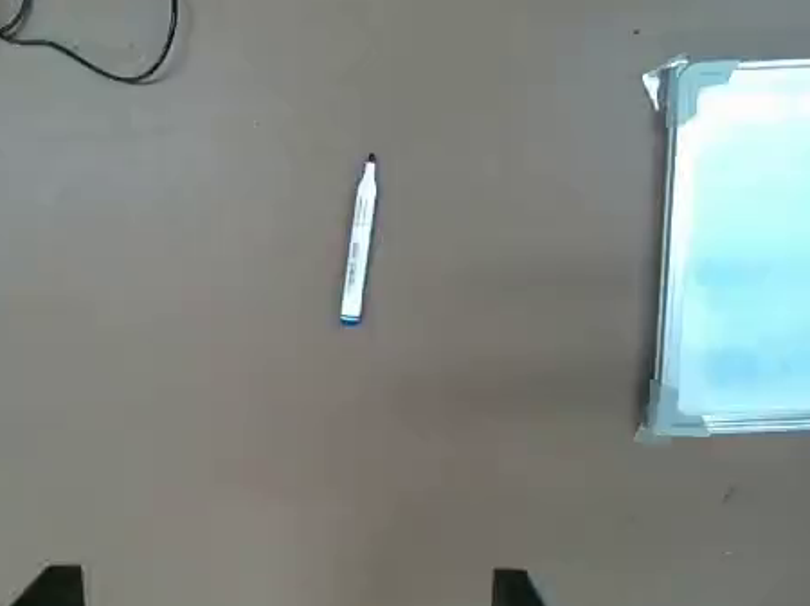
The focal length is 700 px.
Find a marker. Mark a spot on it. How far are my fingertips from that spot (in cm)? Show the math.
Where the fingertips would meet: at (292, 579), depth ≈ 15.6 cm
Marker: at (368, 189), depth ≈ 55.8 cm
Ahead = object depth - fingertip depth = 55.8 - 15.6 = 40.2 cm
Right of the fingertips ≈ 4.0 cm
Down from the fingertips ≈ -18.2 cm
Total distance = √(ahead² + right² + down²) = √(40.2² + 4.0² + (-18.2)²) = 44.3 cm
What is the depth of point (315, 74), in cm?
54.7
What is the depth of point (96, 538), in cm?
62.9
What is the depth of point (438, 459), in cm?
60.7
